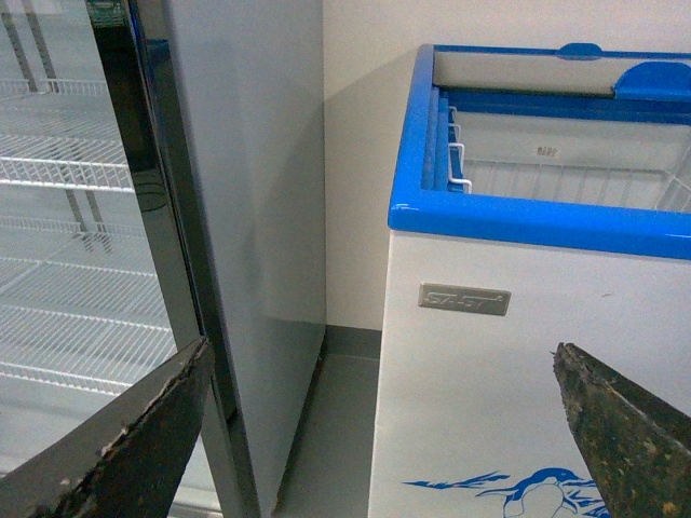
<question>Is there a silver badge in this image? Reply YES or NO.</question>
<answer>YES</answer>
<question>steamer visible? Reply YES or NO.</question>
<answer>NO</answer>
